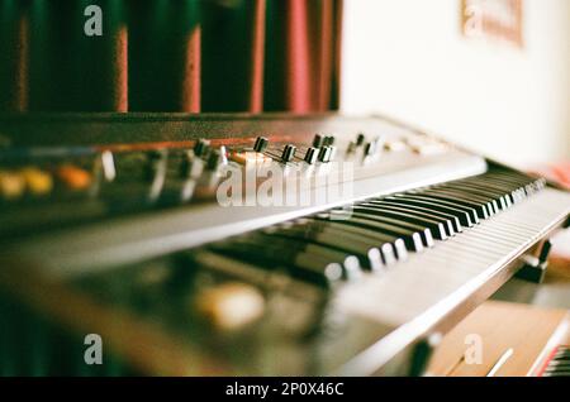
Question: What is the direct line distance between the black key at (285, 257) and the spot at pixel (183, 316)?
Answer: 8.3 centimetres.

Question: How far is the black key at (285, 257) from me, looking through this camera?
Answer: 43.2 centimetres.

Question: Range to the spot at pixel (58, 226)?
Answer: 38.3 centimetres.

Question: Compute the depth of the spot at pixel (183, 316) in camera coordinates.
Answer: 36.6 centimetres.

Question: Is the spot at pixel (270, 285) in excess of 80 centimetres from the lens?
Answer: Nope.

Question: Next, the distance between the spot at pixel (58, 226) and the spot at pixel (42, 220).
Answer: 0.8 centimetres.

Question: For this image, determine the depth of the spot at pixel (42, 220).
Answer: 38.1 centimetres.

